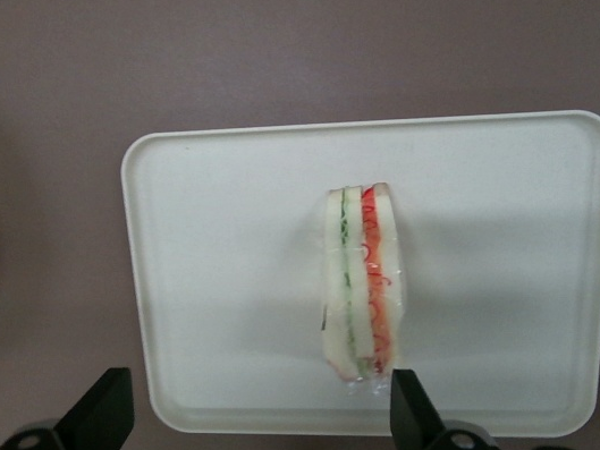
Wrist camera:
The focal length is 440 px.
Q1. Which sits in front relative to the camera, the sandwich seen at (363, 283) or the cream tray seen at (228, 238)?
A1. the sandwich

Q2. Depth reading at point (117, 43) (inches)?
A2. around 14 in

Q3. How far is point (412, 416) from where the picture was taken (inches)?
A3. around 5 in

